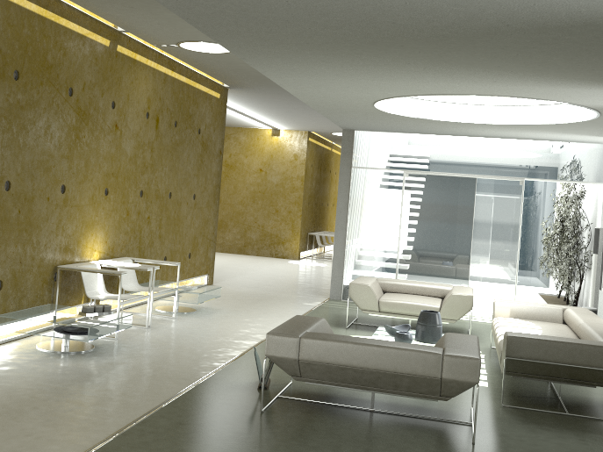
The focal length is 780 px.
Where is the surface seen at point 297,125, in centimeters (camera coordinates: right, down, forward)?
(-9, -241, 1864)

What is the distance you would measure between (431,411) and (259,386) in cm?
135

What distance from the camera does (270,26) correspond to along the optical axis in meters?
5.30

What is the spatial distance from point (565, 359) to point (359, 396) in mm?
1648

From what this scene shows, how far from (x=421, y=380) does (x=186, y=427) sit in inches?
63.3

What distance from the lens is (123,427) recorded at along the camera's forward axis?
4.94 meters

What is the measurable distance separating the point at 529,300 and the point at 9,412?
1143 cm

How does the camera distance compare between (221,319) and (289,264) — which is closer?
(221,319)

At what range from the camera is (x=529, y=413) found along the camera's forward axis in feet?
20.5

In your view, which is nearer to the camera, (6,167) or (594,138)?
(6,167)

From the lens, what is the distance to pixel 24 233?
723 centimetres

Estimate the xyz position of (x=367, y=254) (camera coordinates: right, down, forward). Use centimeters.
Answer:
(103, 45, 1229)

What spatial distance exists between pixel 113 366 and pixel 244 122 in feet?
41.7

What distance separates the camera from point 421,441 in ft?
17.2

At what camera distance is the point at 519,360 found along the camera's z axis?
21.0 ft

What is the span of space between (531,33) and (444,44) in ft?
2.22

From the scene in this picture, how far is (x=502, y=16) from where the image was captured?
15.1 ft

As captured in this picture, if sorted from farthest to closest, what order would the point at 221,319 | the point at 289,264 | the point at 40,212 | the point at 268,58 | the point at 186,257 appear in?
1. the point at 289,264
2. the point at 186,257
3. the point at 221,319
4. the point at 40,212
5. the point at 268,58

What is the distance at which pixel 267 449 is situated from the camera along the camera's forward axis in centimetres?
478

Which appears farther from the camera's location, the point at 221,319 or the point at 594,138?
the point at 594,138

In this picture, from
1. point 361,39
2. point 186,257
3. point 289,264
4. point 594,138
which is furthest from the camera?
point 289,264

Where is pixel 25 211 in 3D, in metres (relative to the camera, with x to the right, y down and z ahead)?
(-2.59, -0.13, 7.22)

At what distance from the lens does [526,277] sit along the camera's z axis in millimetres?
17722
